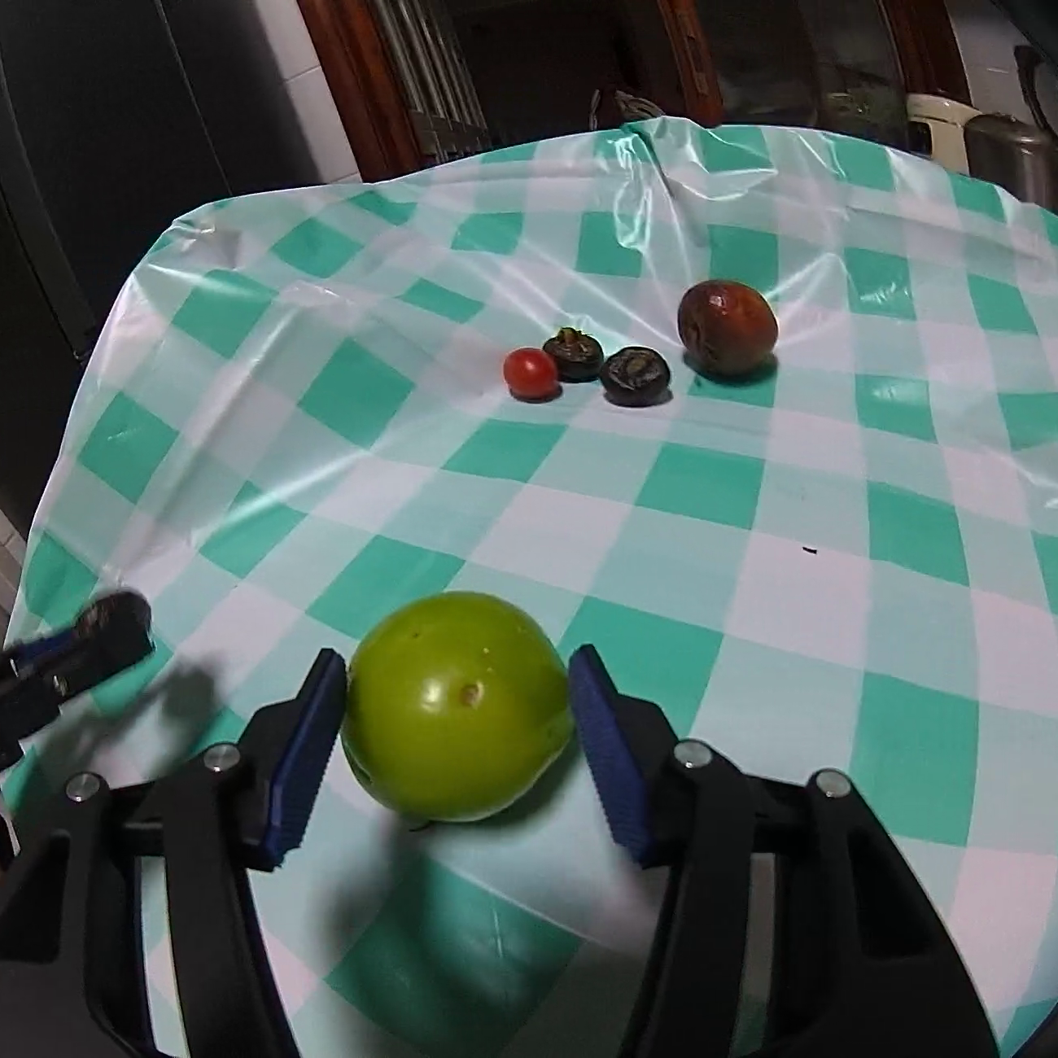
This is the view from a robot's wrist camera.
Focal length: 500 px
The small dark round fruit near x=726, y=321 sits 24.6 centimeters from the camera.
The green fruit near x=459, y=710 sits 10.6 centimeters from the camera.
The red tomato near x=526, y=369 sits 30.0 centimeters from the camera.
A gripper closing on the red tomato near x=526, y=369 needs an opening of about 3.4 centimeters.
